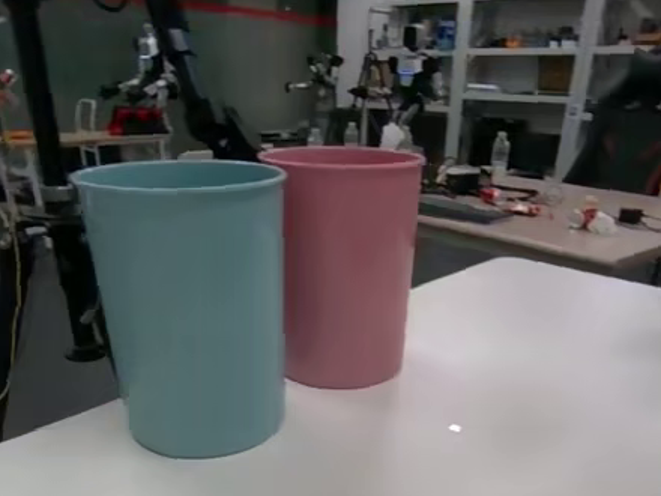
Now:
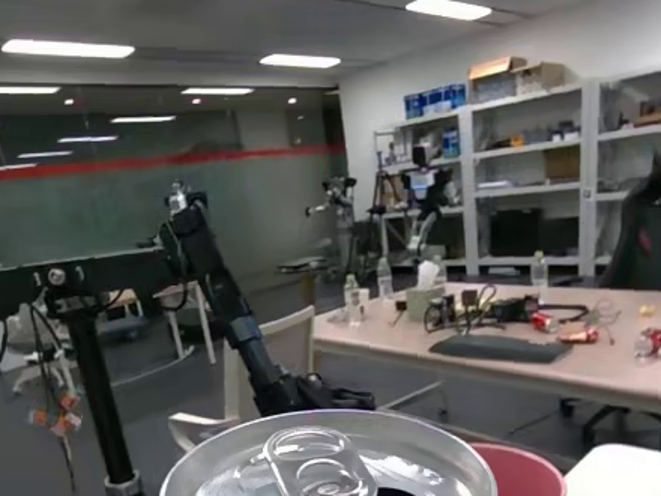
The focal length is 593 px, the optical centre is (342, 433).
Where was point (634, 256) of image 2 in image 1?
[596, 159]
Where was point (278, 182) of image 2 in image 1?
[260, 48]
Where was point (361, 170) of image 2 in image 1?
[350, 50]
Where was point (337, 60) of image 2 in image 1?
out of view
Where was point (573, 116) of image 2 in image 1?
[573, 22]
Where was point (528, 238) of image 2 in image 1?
hidden
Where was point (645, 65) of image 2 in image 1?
out of view
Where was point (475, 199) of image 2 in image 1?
[462, 100]
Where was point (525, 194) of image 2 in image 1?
[512, 102]
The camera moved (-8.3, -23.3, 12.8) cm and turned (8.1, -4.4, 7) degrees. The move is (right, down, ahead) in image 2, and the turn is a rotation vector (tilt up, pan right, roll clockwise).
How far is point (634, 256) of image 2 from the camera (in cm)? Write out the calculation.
Match in image 1: (596, 159)
Lens distortion: small
Corrected for the turn = (596, 159) rotated by (-8.1, 4.4, -7) degrees = (605, 217)
Parallax in y = 217 - 256 = -39 px
Pixels from centre = 217 - 433 = -216 px
Depth = (focal length · move down - pixels from centre · move ahead) / parallax = (593 · (-23.3) - (-216) · 12.8) / (-39) = (-13816.9 - (-2764.8)) / (-39) = -11052.1 / (-39) = 283.4 cm
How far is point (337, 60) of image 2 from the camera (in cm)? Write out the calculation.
Match in image 1: out of view, so can't triangulate
Depth ≈ 699.4 cm
